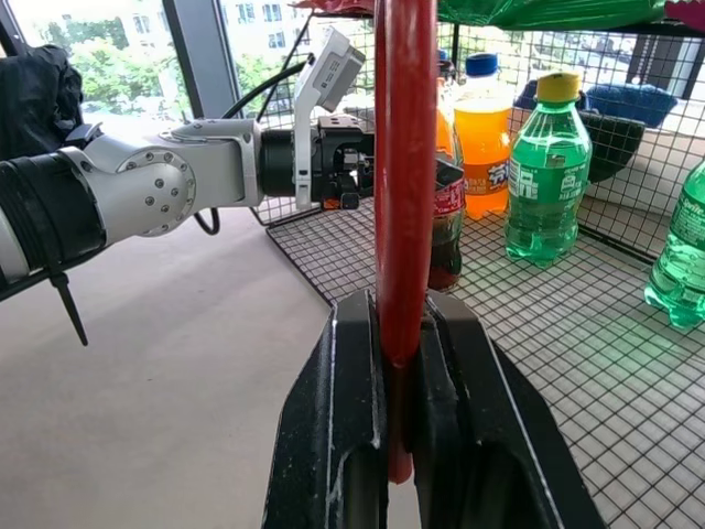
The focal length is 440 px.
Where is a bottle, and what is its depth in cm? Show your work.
Position in the image: (552, 149)
Endpoints: (537, 265), (561, 73)
Size in the image = √((561 - 537)² + (265 - 73)²) = 193 px
True size ≈ 15.2 cm
Distance = focal length × true size / size in the image = 440 × 15.2 / 193 = 34.7 cm
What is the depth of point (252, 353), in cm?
31.9
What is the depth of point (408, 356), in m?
0.07
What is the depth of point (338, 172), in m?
0.30
